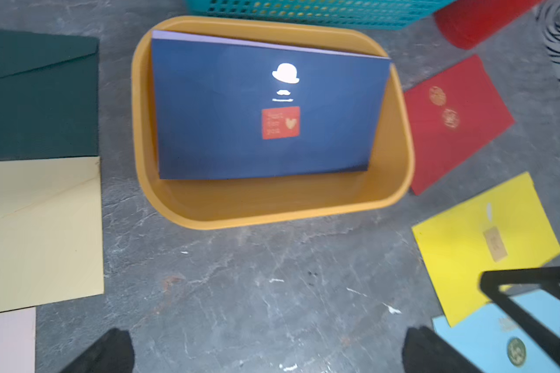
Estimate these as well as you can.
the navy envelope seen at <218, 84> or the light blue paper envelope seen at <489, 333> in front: navy envelope
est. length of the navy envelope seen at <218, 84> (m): 0.214
